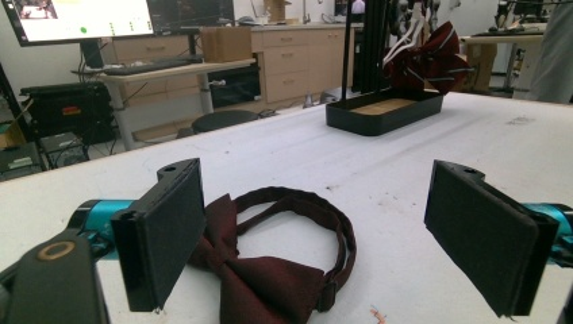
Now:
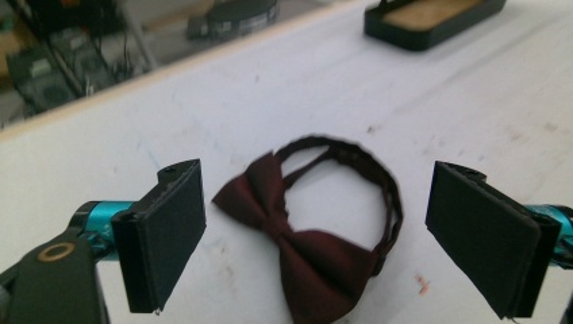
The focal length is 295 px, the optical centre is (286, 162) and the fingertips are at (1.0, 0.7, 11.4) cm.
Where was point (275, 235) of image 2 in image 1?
[218, 264]
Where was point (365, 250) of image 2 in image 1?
[314, 268]
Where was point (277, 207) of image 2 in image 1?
[226, 240]
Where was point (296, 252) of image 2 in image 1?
[238, 278]
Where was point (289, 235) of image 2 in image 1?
[233, 262]
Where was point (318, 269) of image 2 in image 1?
[260, 294]
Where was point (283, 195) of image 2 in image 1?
[235, 236]
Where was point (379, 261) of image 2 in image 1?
[328, 286]
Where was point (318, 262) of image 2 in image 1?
[261, 286]
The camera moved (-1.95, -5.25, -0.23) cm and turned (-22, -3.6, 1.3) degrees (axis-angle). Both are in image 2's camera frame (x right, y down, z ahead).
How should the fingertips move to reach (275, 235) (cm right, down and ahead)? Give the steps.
In image 1: (218, 264)
Lens distortion: small
Without the rotation = (218, 264) rotated by (22, 3.6, -1.3) degrees = (242, 148)
Shift in y = 148 − 235 = -87 px
Pixels from centre = 148 − 162 = -14 px
Depth = (focal length × move down − pixels from centre × move ahead) ÷ shift = (295 × (-5.25) − (-14) × (-0.23)) ÷ (-87) = (-1548.75 − 3.22) ÷ (-87) = -1551.97 ÷ (-87) = 17.8 cm
Right of the camera = (x − centre x) × depth ÷ focal length = (275 − 286) × 17.8 ÷ 295 = -0.7 cm
Down from the camera = (y − centre y) × depth ÷ focal length = (235 − 162) × 17.8 ÷ 295 = 4.4 cm
From the fingertips = (right, down, depth) − fingertips = (-0.7, 4.4, 17.8) − (1.0, 0.7, 11.4) = (-1.7, 3.7, 6.4) cm
If I closed now, would that point be between the fingertips? no
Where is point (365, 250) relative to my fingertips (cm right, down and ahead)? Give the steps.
In image 1: (314, 268)
Lens distortion: small
Without the rotation = (314, 268) rotated by (22, 3.6, -1.3) degrees = (332, 150)
Shift in y = 150 − 250 = -100 px
Pixels from centre = 150 − 162 = -12 px
Depth = (focal length × move down − pixels from centre × move ahead) ÷ shift = (295 × (-5.25) − (-12) × (-0.23)) ÷ (-100) = (-1548.75 − 2.76) ÷ (-100) = -1551.51 ÷ (-100) = 15.5 cm
Right of the camera = (x − centre x) × depth ÷ focal length = (365 − 286) × 15.5 ÷ 295 = 4.2 cm
Down from the camera = (y − centre y) × depth ÷ focal length = (250 − 162) × 15.5 ÷ 295 = 4.6 cm
From the fingertips = (right, down, depth) − fingertips = (4.2, 4.6, 15.5) − (1.0, 0.7, 11.4) = (3.2, 3.9, 4.1) cm
If I closed now, would that point be between the fingertips? no
